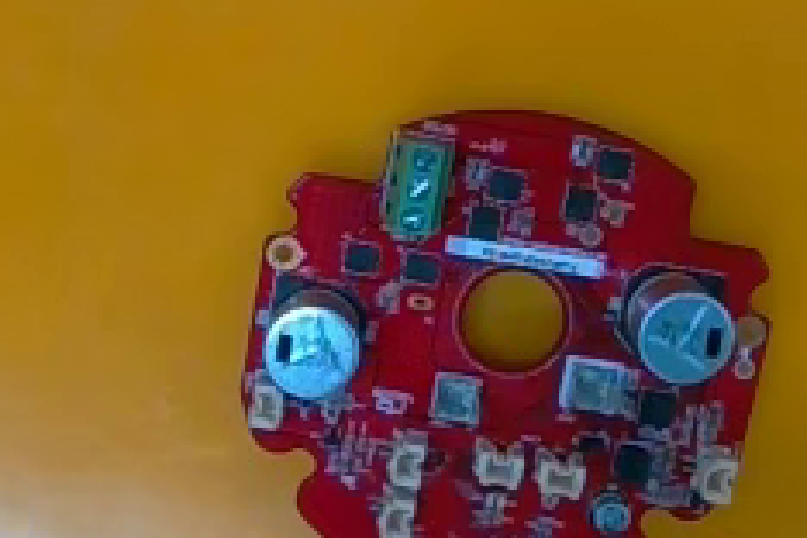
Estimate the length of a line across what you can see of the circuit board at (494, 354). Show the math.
Actual size ≈ 9.2 cm
Edges: (252, 316), (753, 396)
Size in pixels = √((753 - 252)² + (396 - 316)²) = 507 px
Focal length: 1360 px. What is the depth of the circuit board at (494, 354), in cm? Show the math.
Distance = focal length · actual size / size in pixels = 1360 · 9.2 / 507 = 24.7 cm
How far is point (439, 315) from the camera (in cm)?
24.3
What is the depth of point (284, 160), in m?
0.243
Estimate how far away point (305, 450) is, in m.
0.262
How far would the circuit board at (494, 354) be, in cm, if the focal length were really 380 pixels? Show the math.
Distance = focal length · actual size / size in pixels = 380 · 9.2 / 507 = 6.9 cm
